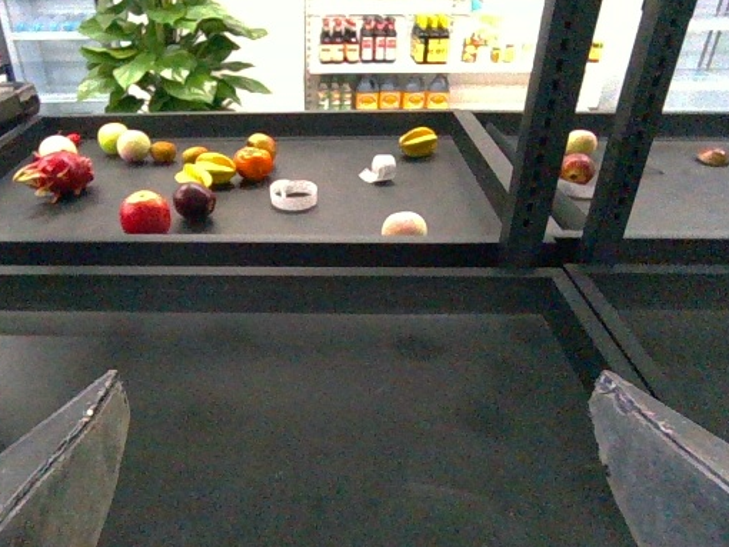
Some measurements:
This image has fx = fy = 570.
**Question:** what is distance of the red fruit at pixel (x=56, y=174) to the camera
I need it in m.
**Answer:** 1.256

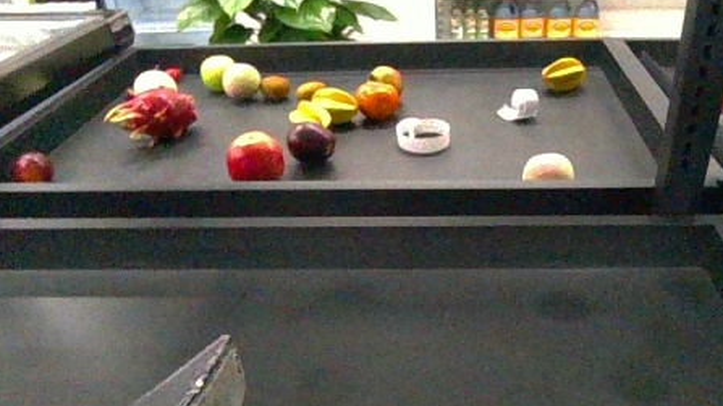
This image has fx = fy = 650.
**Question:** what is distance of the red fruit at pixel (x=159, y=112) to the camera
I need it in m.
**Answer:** 1.262

